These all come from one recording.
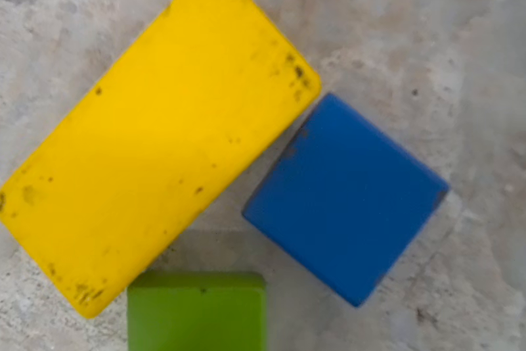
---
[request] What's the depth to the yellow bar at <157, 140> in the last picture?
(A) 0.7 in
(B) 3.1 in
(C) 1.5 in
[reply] B
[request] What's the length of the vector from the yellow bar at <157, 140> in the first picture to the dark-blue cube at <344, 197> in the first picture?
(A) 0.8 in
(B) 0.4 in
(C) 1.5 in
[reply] C
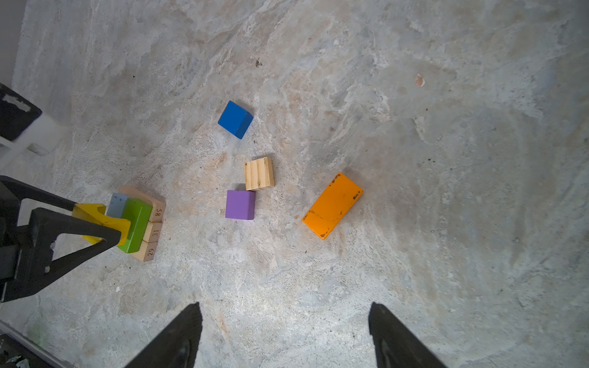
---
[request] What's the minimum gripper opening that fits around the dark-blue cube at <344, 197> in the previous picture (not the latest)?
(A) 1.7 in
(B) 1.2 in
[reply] B
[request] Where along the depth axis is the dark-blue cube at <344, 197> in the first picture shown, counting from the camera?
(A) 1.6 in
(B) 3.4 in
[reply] B
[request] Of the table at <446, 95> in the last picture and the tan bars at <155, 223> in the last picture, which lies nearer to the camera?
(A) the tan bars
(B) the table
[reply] B
